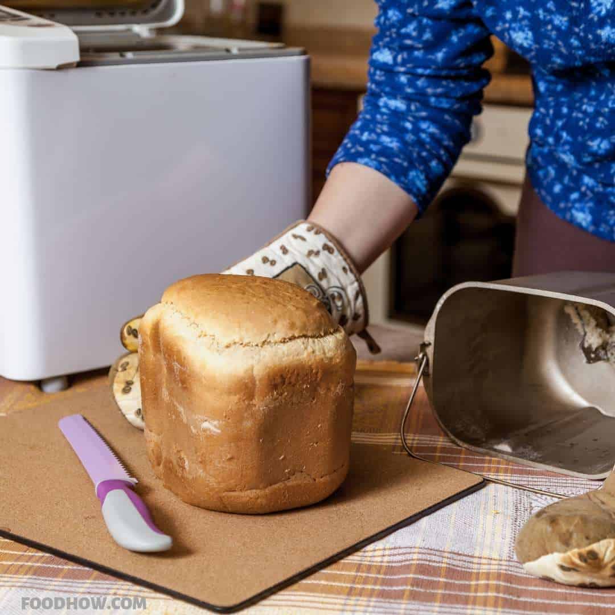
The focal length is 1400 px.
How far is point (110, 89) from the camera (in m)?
1.060
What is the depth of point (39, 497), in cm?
85.9
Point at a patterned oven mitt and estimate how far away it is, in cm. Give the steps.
Position in the image: (279, 262)
Edge pixels: (109, 378), (349, 259)
Size in the image = sqrt((349 - 109)**2 + (378 - 259)**2) = 268 px
True size ~ 19.2 cm
Distance = focal length * true size / size in the image = 1400 * 19.2 / 268 = 100.3 cm
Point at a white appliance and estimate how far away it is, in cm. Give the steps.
Position in the image: (470, 175)
Edge pixels: (370, 320), (531, 110)
Size in the image = sqrt((531 - 370)**2 + (320 - 110)**2) = 265 px
True size ~ 40.4 cm
Distance = focal length * true size / size in the image = 1400 * 40.4 / 265 = 213.4 cm
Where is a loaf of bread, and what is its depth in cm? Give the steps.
Position in the image: (246, 393)
Edge pixels: (205, 275), (285, 507)
Size in the image = sqrt((285 - 205)**2 + (507 - 275)**2) = 245 px
True size ~ 14.5 cm
Distance = focal length * true size / size in the image = 1400 * 14.5 / 245 = 82.9 cm
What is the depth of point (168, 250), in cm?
112.5
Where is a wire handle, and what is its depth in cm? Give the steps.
Position in the image: (406, 412)
Edge pixels: (413, 386), (558, 498)
Size in the image = sqrt((558 - 413)**2 + (498 - 386)**2) = 183 px
True size ~ 12.2 cm
Distance = focal length * true size / size in the image = 1400 * 12.2 / 183 = 93.3 cm
